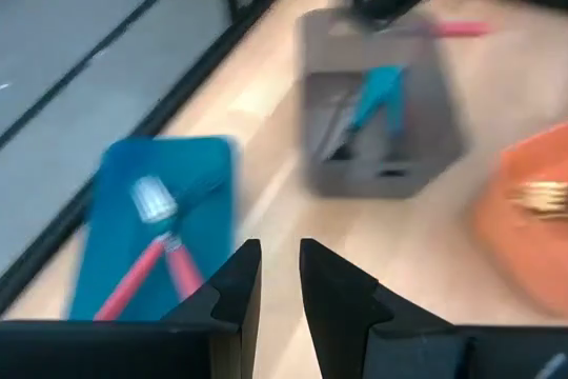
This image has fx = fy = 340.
[request] What planar nudge makes the fingers point straight at the orange plastic bin @ (528, 253)?
[reply] 20.7 centimetres right; 7.8 centimetres down
[request] Compared with the jaws, is the blue plastic bin @ (170, 215) on the left or the right?
[reply] Left
[request] tcp to the orange plastic bin @ (528, 253) along the approach axis, how far
[reply] About 13.3 centimetres
[request] Advance the TCP 9 centimetres along its approach direction: would it remain short of the blue plastic bin @ (170, 215)? (Y/N)
[reply] Y
